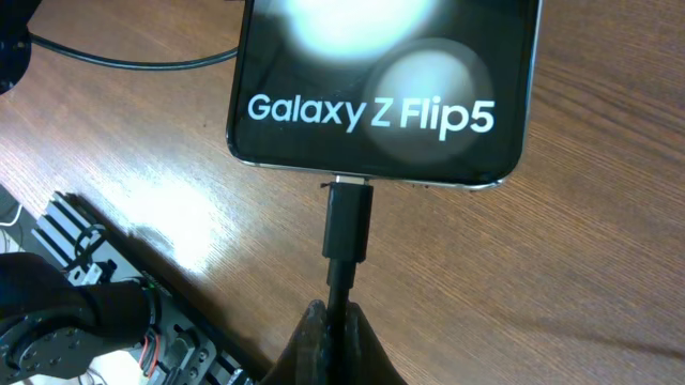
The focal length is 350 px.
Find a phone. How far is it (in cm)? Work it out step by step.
Location: (381, 94)
Opposite edges: (237, 64), (529, 97)
Span in the image = sqrt((529 - 237)**2 + (97 - 64)**2) = 294 px
Real span ~ 7.2 cm
Depth = focal length * real span / span in the image = 350 * 7.2 / 294 = 8.6 cm
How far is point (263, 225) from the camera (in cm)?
35.0
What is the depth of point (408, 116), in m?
0.080
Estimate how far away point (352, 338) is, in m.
0.070
